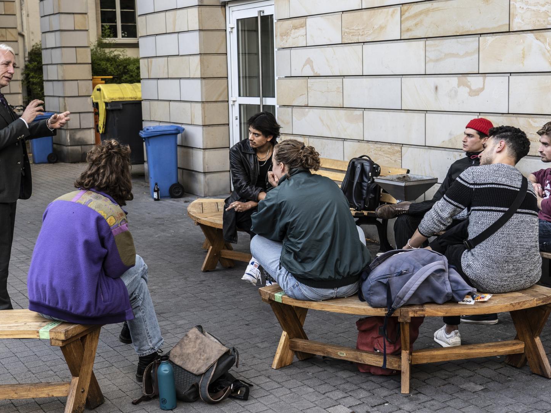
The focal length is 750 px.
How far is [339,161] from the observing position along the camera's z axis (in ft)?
28.0

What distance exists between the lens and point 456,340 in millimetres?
5146

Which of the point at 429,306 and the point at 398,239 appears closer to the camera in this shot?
the point at 429,306

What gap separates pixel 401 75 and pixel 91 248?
4783 millimetres

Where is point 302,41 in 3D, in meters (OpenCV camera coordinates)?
(0.33, -2.05, 9.28)

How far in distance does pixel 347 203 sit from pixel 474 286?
0.93m

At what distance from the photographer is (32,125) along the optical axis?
5.92 m

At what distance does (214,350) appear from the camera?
4384 mm

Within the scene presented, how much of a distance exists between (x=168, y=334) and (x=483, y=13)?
412 cm

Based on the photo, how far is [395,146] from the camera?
8.14m

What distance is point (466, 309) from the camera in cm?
433

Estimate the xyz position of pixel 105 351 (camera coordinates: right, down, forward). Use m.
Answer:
(-1.20, 1.03, 5.28)

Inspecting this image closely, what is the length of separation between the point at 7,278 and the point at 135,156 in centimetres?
850

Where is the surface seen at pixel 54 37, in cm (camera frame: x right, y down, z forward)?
(-505, -386, 1704)

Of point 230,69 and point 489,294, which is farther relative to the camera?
point 230,69

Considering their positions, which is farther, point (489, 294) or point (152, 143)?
point (152, 143)

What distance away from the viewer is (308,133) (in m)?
9.41

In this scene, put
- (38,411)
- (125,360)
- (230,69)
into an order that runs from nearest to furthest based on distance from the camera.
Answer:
(38,411) → (125,360) → (230,69)

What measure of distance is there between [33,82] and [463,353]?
23.5 meters

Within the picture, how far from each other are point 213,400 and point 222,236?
3.17 meters

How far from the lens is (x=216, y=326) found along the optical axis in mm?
5790

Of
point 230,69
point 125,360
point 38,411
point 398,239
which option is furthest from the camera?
point 230,69

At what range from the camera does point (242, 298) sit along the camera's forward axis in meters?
6.53
